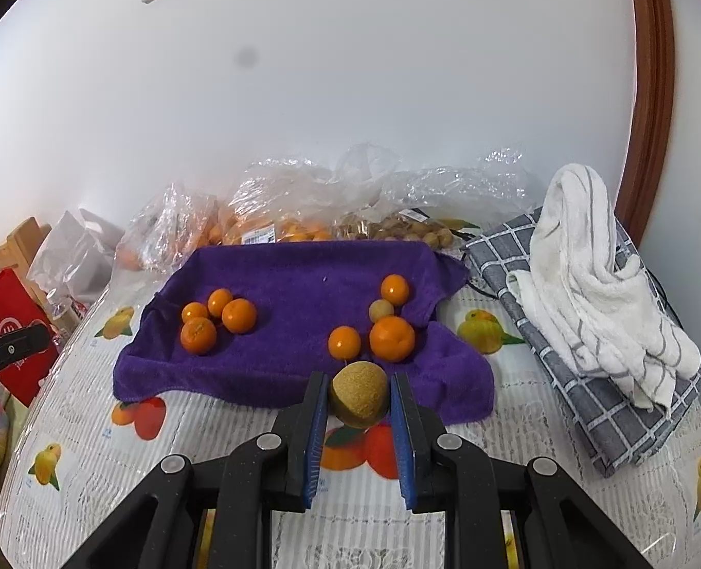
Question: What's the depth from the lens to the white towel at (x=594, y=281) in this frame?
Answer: 22.7 cm.

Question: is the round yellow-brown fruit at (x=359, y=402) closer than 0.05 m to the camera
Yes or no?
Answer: No.

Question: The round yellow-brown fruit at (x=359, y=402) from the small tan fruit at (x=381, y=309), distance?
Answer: 21.6 cm.

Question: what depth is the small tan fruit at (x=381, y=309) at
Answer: 31.9 cm.

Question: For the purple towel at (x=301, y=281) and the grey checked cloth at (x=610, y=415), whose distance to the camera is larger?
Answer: The purple towel.

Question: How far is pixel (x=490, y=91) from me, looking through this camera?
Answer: 37.2 cm.

